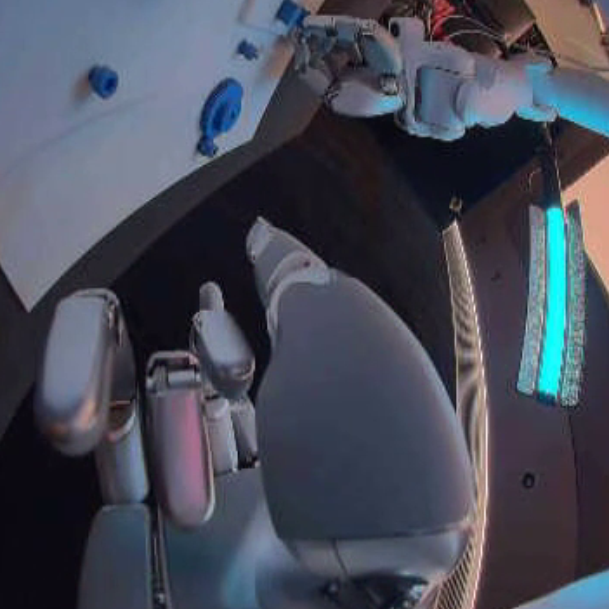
Pixel (195, 189) has a depth from the camera of 332 millimetres.
Comparing pixel (191, 139) and pixel (229, 139), the smaller distance from the camera belongs to pixel (191, 139).
Measured from the camera, pixel (108, 141) is 117 millimetres away.
Pixel (132, 129) sits 133 millimetres from the camera.
From the viewpoint of this photo, pixel (80, 196) is 119 millimetres away.
distance from pixel (229, 139) to pixel (191, 139) is roughly 103 millimetres
Pixel (113, 245) appears at a camera distance of 207 millimetres.
